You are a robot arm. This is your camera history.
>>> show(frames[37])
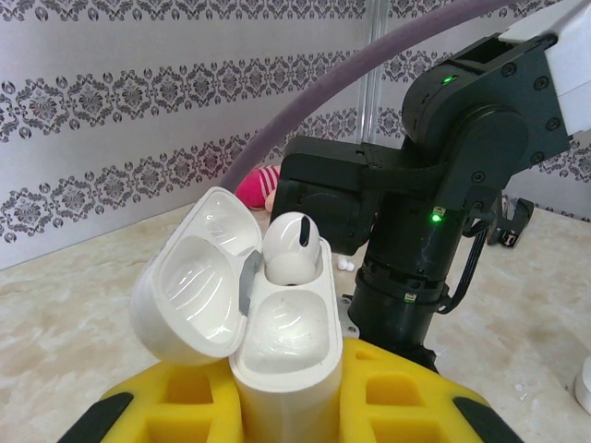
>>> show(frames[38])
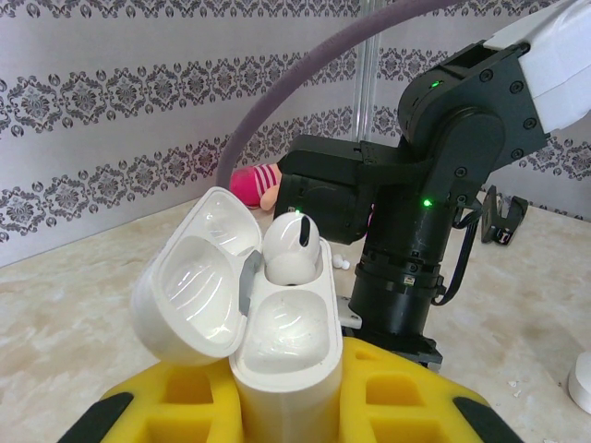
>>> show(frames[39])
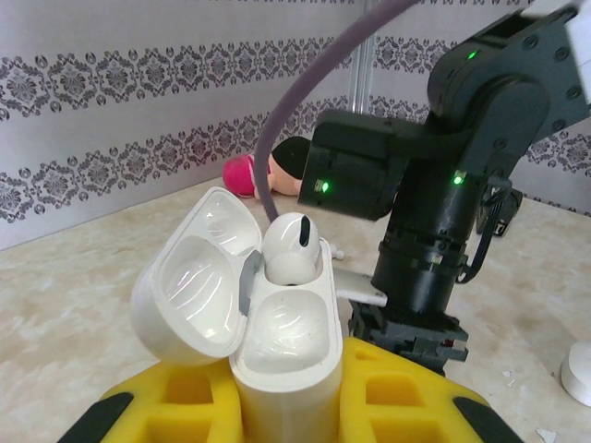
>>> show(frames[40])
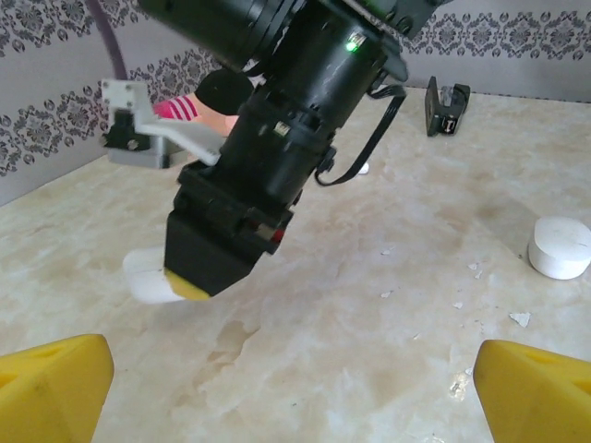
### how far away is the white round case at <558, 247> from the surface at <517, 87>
49.8 cm

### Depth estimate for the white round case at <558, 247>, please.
28.1 cm

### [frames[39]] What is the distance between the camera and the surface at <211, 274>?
7.7 cm

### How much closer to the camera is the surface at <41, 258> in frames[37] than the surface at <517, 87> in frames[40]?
12.6 cm

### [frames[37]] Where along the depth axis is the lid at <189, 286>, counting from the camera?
7.3 cm

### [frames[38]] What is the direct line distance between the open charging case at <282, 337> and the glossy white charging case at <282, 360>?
0.6 cm

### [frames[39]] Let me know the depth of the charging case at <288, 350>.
7.0 cm

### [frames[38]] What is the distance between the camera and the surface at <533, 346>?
37.6 cm

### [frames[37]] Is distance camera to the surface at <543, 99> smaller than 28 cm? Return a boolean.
true

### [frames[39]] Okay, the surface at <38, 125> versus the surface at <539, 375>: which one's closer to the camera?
the surface at <539, 375>

